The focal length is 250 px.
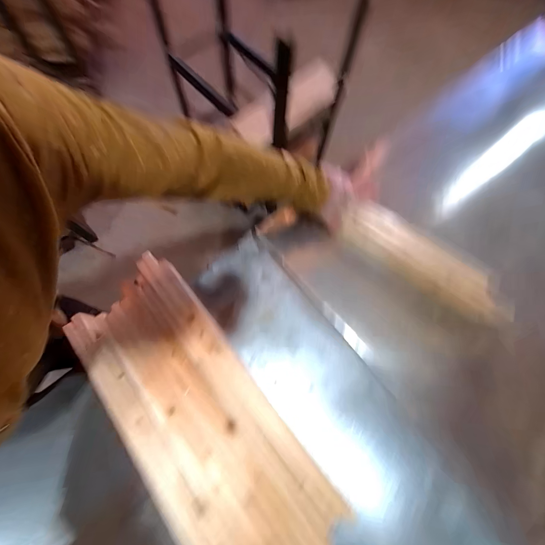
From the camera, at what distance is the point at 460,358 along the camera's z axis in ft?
1.636

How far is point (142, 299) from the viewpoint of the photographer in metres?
0.434

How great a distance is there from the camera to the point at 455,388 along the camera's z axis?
0.493 m

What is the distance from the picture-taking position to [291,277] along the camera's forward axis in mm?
484

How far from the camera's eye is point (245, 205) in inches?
49.95

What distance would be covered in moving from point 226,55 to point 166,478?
1635 millimetres

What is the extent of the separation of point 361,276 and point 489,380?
305 mm

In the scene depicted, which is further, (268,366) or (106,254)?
(106,254)

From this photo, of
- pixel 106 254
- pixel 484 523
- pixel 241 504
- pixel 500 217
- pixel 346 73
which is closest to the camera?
pixel 241 504

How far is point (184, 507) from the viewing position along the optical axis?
0.350m

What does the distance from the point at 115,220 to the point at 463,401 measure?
1.533 metres

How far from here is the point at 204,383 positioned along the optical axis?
0.398 m

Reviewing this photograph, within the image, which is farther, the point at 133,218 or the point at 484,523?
the point at 133,218

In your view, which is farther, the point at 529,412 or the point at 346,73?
the point at 346,73

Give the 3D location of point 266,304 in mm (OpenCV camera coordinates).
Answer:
(-10, 60, 473)

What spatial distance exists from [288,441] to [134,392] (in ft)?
0.812

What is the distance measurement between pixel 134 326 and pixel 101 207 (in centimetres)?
115.0

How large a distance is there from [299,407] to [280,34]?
4.095 feet

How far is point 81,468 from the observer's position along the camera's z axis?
15.92 inches

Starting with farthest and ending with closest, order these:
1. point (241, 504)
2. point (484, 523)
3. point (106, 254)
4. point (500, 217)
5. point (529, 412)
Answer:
point (106, 254), point (500, 217), point (529, 412), point (484, 523), point (241, 504)

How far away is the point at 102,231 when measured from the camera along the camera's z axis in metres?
1.307

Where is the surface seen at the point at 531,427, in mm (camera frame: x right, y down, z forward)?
(462, 276, 451)

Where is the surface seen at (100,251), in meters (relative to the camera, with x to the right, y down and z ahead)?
(-0.882, -0.109, 1.292)
